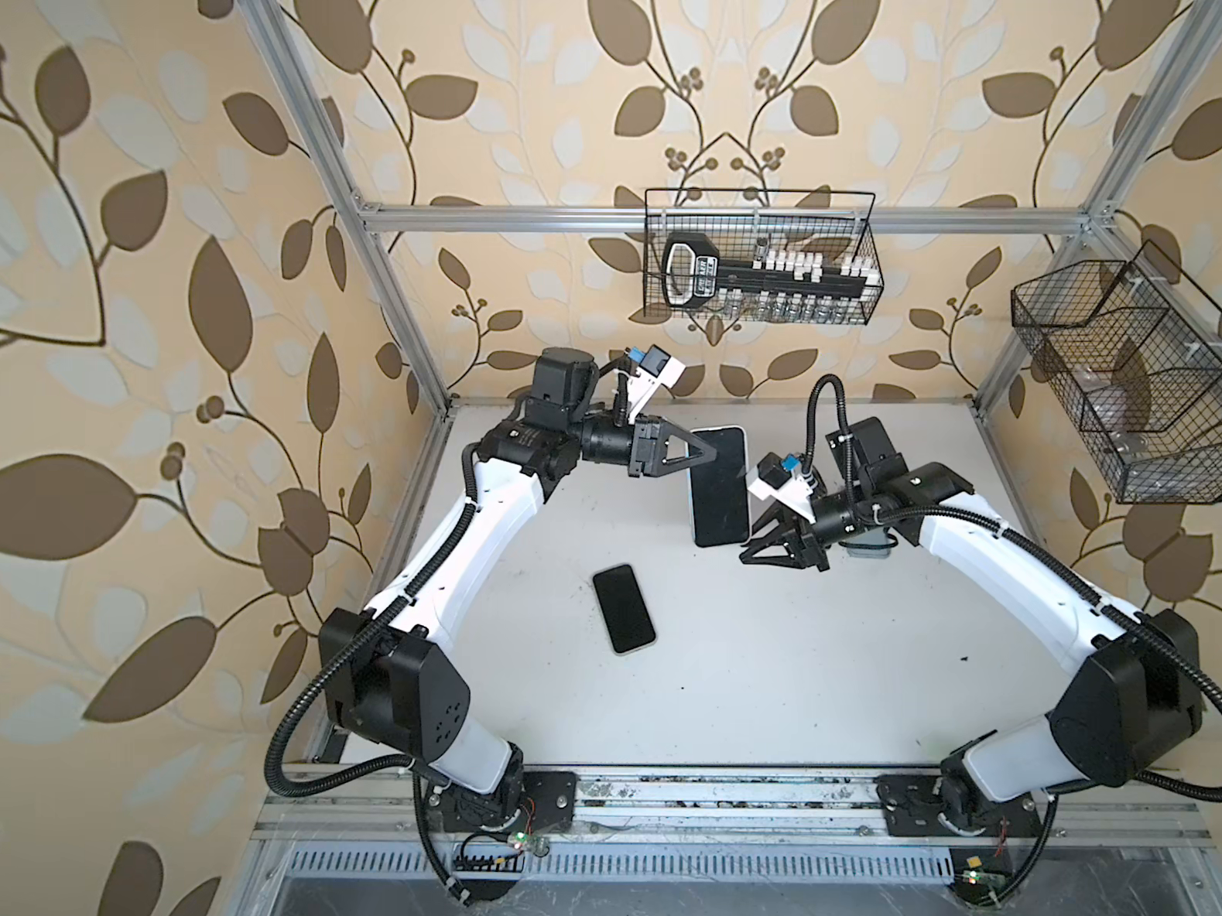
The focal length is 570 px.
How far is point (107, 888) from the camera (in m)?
0.554
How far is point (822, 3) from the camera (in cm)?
72.8
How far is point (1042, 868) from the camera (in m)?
0.701
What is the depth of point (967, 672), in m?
0.873
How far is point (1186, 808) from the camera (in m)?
0.761
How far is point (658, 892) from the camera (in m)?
0.697
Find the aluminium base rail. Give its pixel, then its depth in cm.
(809, 806), 76.0 cm
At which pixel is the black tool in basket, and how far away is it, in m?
(694, 271), 0.848 m
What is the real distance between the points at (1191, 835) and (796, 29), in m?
1.170
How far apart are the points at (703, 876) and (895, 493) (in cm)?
53.4
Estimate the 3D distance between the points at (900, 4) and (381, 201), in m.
0.810
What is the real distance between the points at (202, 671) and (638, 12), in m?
0.967
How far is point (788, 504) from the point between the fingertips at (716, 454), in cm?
10.2
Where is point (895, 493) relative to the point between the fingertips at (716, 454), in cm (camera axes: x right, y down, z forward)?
17.8, 4.0, -8.7
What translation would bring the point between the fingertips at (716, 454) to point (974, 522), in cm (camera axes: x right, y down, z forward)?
23.1, 6.5, -13.9
